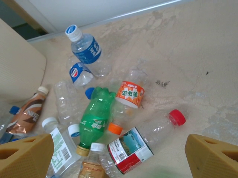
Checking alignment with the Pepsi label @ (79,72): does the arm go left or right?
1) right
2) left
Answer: 2)
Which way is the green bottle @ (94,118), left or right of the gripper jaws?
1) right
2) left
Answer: 2)
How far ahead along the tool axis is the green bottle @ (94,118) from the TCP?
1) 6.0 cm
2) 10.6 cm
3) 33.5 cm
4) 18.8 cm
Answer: 4)
